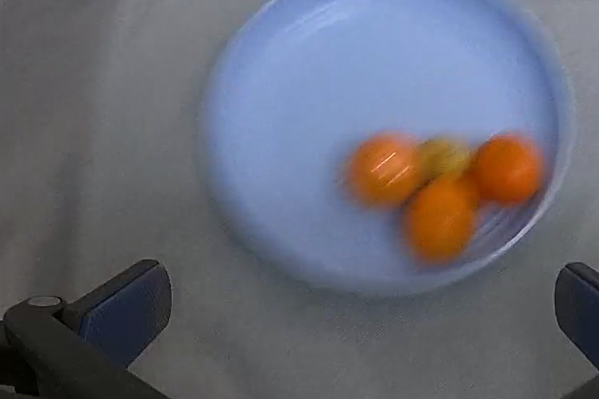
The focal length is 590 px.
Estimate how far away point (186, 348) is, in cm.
28.5
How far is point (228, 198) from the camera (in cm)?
29.6
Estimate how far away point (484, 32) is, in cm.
34.5
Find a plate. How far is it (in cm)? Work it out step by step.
Position in the image: (303, 69)
Edges: (202, 127), (570, 127)
Size in the image = 570 − 202 = 368 px
Real size ≈ 19.8 cm
Depth = focal length × real size / size in the image = 590 × 19.8 / 368 = 31.7 cm
